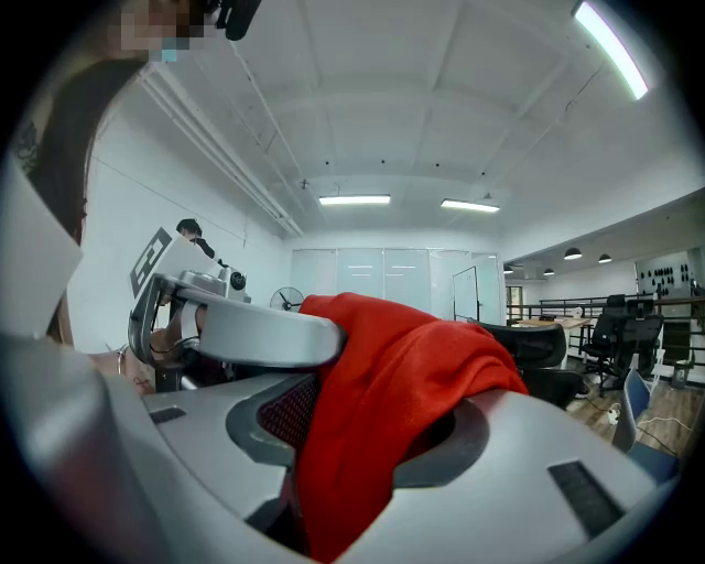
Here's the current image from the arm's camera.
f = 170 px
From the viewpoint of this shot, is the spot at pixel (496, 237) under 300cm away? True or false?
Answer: False.
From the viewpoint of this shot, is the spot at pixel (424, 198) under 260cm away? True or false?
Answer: False.
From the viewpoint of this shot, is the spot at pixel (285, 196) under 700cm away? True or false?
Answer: True.
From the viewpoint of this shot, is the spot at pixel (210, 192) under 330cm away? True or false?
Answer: True.
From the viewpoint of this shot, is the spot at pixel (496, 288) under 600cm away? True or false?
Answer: True.
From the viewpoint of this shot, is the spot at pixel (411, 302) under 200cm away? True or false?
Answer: False.
